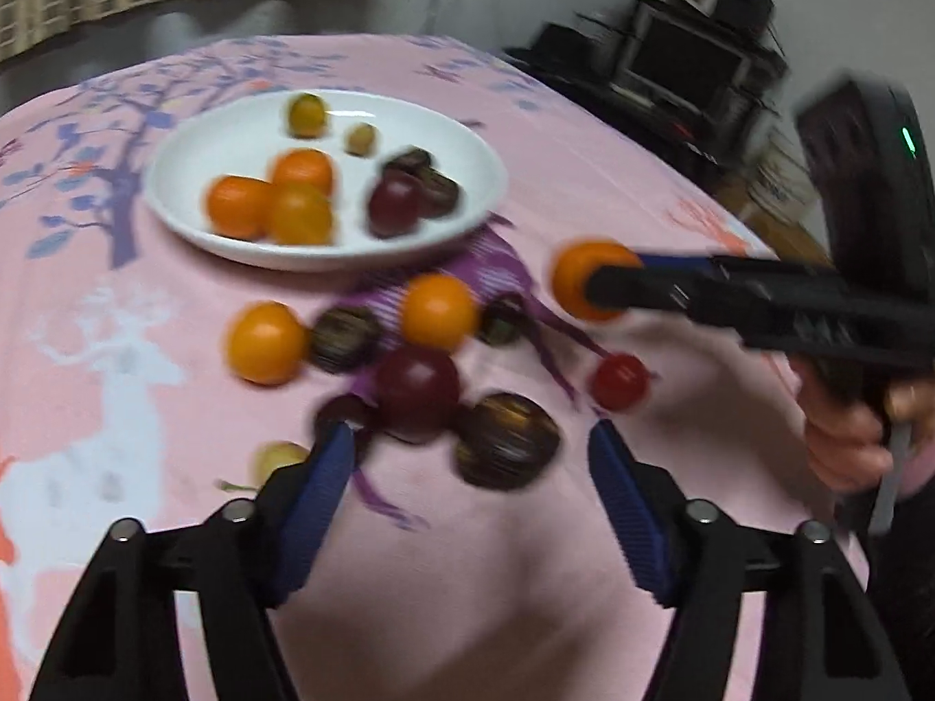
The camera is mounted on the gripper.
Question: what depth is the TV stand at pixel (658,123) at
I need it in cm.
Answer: 96.0 centimetres

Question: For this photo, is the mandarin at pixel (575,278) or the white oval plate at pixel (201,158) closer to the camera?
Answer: The mandarin

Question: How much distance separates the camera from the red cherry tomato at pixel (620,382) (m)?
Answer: 0.195 metres

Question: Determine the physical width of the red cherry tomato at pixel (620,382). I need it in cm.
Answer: 3.1 centimetres

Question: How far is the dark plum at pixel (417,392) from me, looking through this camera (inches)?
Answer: 6.1 inches

